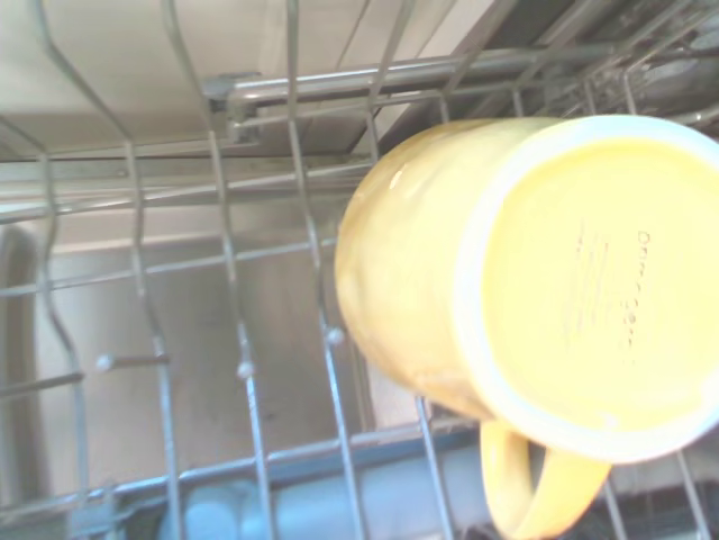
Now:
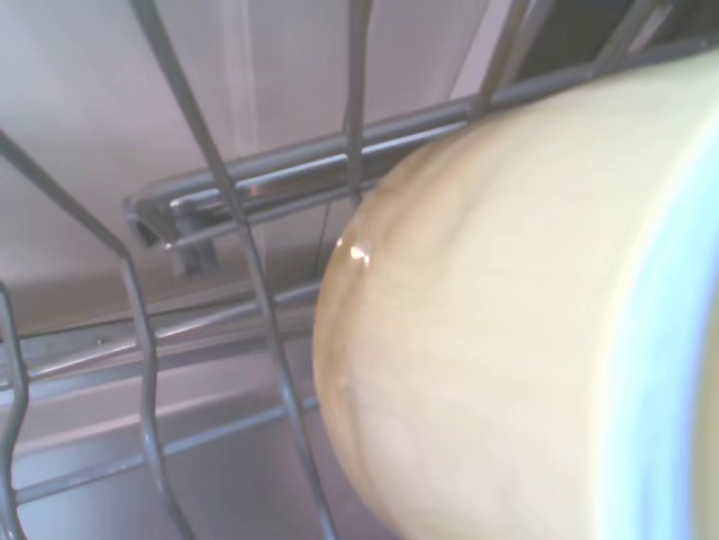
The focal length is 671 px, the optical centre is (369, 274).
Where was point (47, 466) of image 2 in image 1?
[73, 270]
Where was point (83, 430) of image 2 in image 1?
[104, 246]
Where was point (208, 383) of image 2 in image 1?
[208, 224]
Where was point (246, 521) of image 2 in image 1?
[228, 336]
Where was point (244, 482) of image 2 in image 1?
[229, 306]
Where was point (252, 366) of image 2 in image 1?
[245, 216]
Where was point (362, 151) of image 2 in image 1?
[380, 84]
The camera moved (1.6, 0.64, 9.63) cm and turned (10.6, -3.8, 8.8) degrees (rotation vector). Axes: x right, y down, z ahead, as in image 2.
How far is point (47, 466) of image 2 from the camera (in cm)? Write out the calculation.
In image 1: (73, 270)
Lens distortion: small
Without the rotation = (73, 270) rotated by (-10.6, 3.8, -8.8) degrees = (131, 436)
Parallax in x = 131 - 47 = 84 px
Pixels from centre = 131 - 369 = -238 px
Depth = (focal length * move right - pixels from centre * move ahead) / parallax = (671 * 1.6 - (-238) * 9.63) / 84 = (1073.6 - (-2291.94)) / 84 = 3365.54 / 84 = 40.1 cm
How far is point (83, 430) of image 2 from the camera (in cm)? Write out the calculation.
In image 1: (104, 246)
Lens distortion: small
Without the rotation = (104, 246) rotated by (-10.6, 3.8, -8.8) degrees = (159, 407)
Parallax in x = 159 - 83 = 76 px
Pixels from centre = 159 - 369 = -210 px
Depth = (focal length * move right - pixels from centre * move ahead) / parallax = (671 * 1.6 - (-210) * 9.63) / 76 = (1073.6 - (-2022.3)) / 76 = 3095.9 / 76 = 40.7 cm
